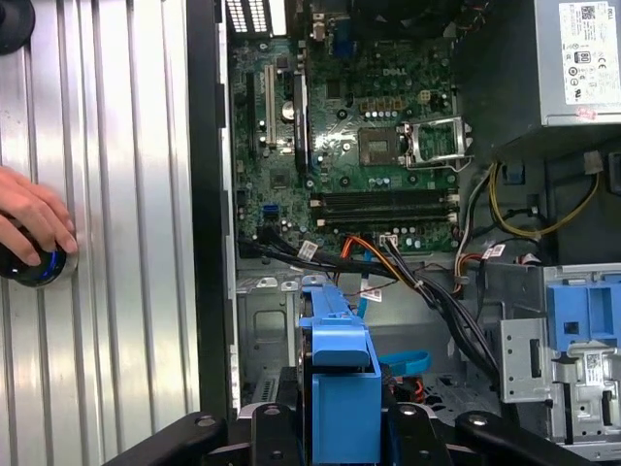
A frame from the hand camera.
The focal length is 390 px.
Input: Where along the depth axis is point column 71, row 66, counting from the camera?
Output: 44.1 centimetres
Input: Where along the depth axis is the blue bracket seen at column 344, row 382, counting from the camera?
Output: 11.9 centimetres
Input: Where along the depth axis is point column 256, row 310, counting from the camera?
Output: 43.5 centimetres
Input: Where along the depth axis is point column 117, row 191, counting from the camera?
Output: 43.8 centimetres
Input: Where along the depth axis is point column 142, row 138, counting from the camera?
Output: 44.0 centimetres
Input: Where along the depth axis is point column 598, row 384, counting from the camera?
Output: 27.7 centimetres
